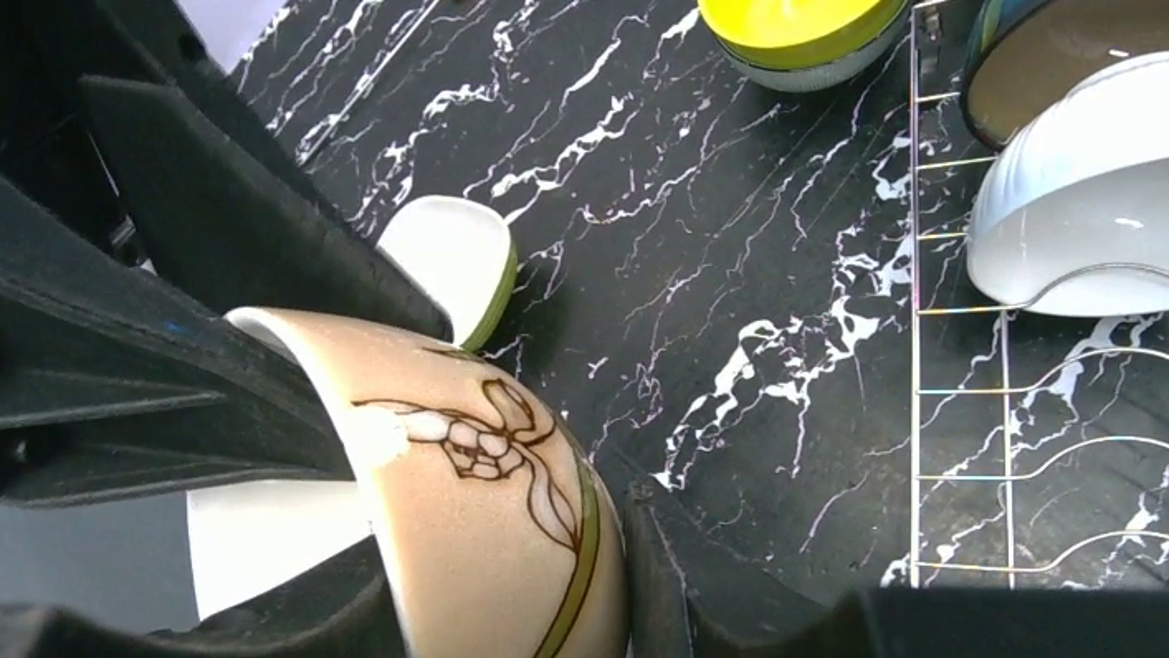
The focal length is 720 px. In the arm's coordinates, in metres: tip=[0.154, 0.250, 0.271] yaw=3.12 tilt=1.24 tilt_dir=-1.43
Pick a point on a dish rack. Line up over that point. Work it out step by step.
Dish rack: at (1065, 496)
Spot straight below the gripper: (545, 489)
Error right in the picture ≈ 0.139 m
Error up in the picture ≈ 0.034 m
Picture right, in the arm's axes = (cos(yaw), sin(yaw)) = (cos(3.12), sin(3.12)) = (-1.000, 0.022)
Picture up, in the arm's axes = (-sin(yaw), cos(yaw)) = (-0.022, -1.000)
Move = error right · picture right + error up · picture up = 0.139 · (-1.000, 0.022) + 0.034 · (-0.022, -1.000) = (-0.140, -0.031) m
Target = tip + move = (0.154, 0.250) + (-0.140, -0.031) = (0.014, 0.219) m
Length of the move = √((-0.140)² + (-0.031)²) = 0.143 m
Lined up before the move (within 0.02 m)? 0.143 ≥ 0.02, so no
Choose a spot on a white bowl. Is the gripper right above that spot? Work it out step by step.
White bowl: at (1135, 181)
Spot straight below the gripper: (545, 489)
Error right in the picture ≈ 0.153 m
Error up in the picture ≈ 0.111 m
Picture right, in the arm's axes = (cos(yaw), sin(yaw)) = (cos(3.12), sin(3.12)) = (-1.000, 0.022)
Picture up, in the arm's axes = (-sin(yaw), cos(yaw)) = (-0.022, -1.000)
Move = error right · picture right + error up · picture up = 0.153 · (-1.000, 0.022) + 0.111 · (-0.022, -1.000) = (-0.155, -0.108) m
Target = tip + move = (0.154, 0.250) + (-0.155, -0.108) = (-0.001, 0.142) m
Length of the move = √((-0.155)² + (-0.108)²) = 0.189 m
Lined up (within 0.02 m)? 0.189 ≥ 0.02, so no
